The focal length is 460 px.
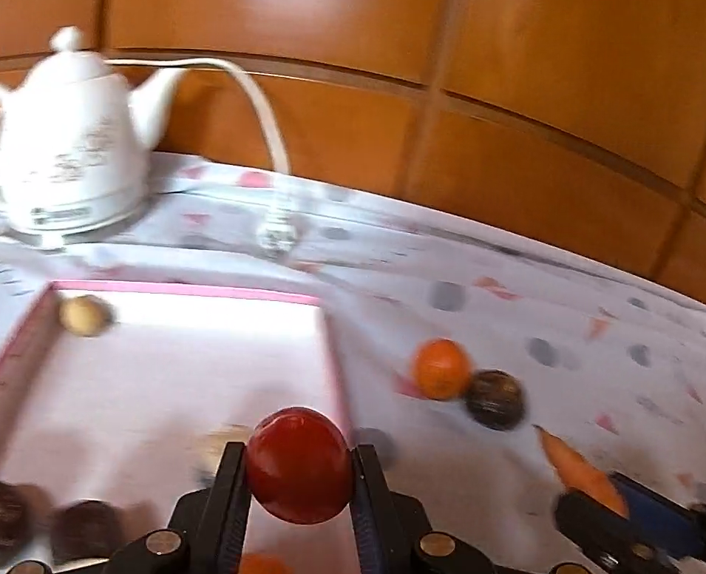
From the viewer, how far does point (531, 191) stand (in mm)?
503

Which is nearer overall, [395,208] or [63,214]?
[63,214]

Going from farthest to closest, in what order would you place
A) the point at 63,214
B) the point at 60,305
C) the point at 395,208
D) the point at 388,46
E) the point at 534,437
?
the point at 395,208 > the point at 388,46 > the point at 63,214 > the point at 534,437 > the point at 60,305

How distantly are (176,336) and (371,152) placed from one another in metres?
0.31

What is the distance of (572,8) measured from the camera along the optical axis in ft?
1.27

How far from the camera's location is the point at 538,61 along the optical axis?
1.391 ft

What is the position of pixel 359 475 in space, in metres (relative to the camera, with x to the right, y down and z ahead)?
(0.002, 0.045, 0.103)

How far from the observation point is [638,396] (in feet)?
1.17

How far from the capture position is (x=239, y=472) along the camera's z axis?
0.324 ft

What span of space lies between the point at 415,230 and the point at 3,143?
0.43m

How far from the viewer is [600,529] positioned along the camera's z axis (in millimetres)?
124

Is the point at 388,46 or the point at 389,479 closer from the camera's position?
the point at 389,479

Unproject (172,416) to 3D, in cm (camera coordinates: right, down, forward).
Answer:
(-9.6, 6.9, 22.3)

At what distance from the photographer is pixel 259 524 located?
0.18 meters

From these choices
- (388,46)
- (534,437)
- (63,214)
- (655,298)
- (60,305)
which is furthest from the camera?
(655,298)

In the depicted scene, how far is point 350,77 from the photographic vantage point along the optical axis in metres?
0.45

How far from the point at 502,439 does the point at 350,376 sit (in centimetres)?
10.9

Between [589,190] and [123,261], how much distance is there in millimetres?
512

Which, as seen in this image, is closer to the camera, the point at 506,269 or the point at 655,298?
the point at 506,269

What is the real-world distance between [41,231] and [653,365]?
0.61m

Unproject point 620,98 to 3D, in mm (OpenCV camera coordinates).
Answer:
(317, -226, 432)

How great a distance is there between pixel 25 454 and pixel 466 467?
0.24 metres

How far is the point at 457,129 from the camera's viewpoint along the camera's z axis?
47.4 cm
